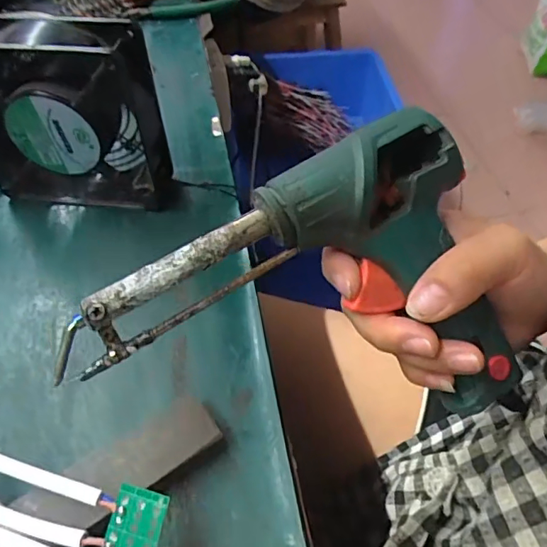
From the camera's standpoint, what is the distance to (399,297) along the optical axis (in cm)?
22.6

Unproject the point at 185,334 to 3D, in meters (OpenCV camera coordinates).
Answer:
(-0.051, 0.035, 0.293)

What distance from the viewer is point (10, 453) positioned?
244mm

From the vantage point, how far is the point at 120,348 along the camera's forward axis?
0.197 metres

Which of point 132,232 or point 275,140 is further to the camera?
point 275,140

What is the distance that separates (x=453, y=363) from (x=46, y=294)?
9.32 inches

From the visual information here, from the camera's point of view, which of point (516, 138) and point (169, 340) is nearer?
point (169, 340)

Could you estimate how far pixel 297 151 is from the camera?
114.6cm

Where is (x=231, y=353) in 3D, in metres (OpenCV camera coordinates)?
(-0.024, 0.045, 0.285)

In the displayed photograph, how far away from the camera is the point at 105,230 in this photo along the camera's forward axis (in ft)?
1.145

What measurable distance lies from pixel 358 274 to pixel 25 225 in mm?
254

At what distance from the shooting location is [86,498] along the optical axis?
201 mm

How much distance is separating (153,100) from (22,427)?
0.207 meters

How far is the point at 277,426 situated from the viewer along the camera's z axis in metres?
0.254

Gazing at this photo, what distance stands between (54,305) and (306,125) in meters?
0.951

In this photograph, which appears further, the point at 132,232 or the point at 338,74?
the point at 338,74

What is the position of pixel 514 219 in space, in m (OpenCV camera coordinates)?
(0.700, -0.159, 1.458)

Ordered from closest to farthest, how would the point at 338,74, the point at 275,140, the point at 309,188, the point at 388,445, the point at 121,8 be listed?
the point at 309,188 < the point at 388,445 < the point at 121,8 < the point at 275,140 < the point at 338,74

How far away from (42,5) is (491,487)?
676mm

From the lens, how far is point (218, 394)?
268 mm

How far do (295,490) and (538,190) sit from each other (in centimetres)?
151.9

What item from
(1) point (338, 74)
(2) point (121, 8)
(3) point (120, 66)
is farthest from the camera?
(1) point (338, 74)

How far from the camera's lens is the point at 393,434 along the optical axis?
39.8 centimetres
